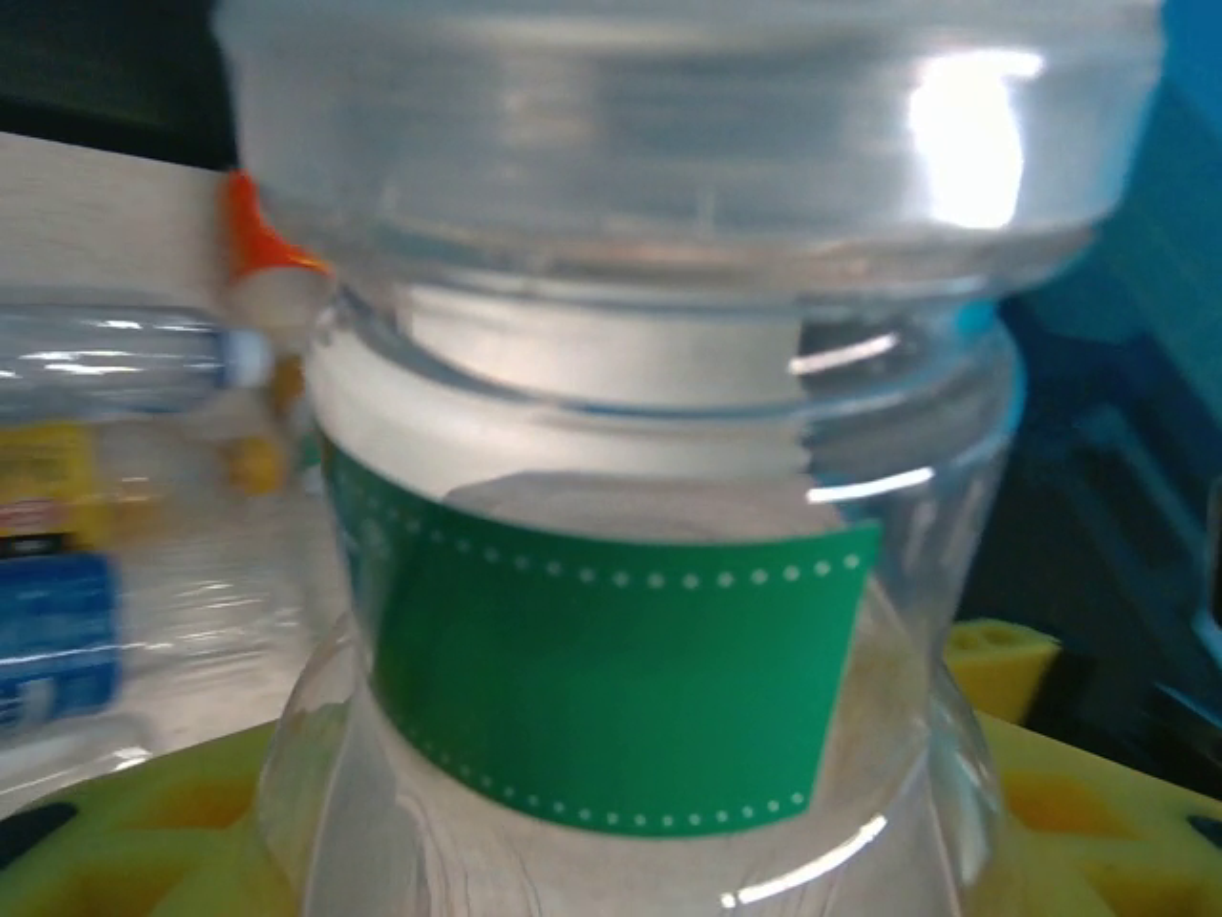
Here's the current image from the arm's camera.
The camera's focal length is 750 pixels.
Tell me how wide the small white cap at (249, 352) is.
2.4 centimeters
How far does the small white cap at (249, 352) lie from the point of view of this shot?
39.4 centimeters
